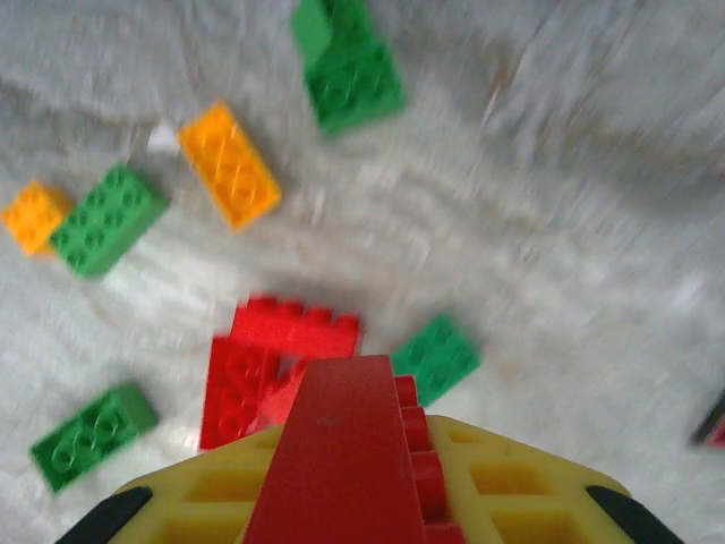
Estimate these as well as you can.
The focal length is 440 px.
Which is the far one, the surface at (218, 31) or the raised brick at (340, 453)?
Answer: It would be the surface at (218, 31).
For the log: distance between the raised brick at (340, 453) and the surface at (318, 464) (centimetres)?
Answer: Just about 0.4 cm.
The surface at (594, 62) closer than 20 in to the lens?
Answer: yep
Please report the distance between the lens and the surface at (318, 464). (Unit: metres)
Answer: Estimated at 0.062 m.
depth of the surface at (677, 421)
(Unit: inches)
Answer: It's 8.7 in away.
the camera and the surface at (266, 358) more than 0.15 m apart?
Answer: yep
